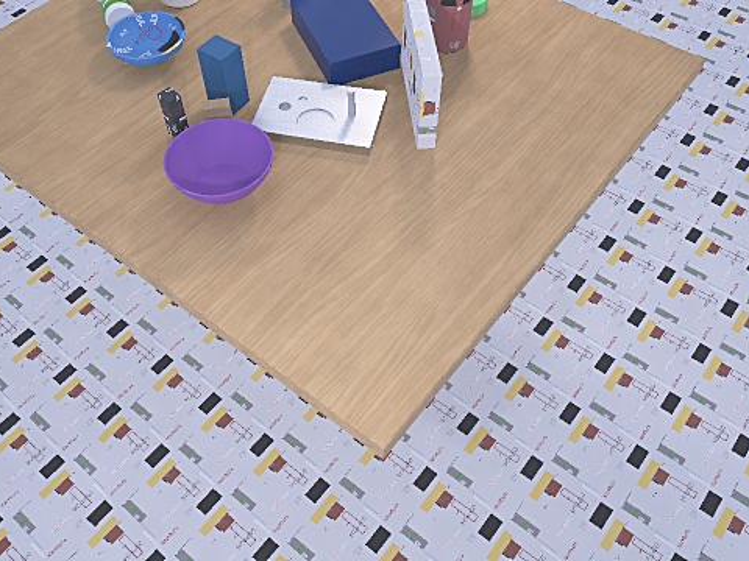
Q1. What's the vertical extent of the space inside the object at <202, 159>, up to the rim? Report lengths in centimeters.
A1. 4.8 centimeters

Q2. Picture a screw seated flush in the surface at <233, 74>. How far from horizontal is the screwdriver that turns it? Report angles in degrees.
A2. 0 degrees

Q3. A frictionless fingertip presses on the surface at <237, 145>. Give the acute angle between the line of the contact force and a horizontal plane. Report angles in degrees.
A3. 38 degrees

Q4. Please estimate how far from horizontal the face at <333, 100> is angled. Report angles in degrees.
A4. 0 degrees

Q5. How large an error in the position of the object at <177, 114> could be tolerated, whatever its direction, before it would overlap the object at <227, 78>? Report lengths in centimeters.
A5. 5.7 centimeters

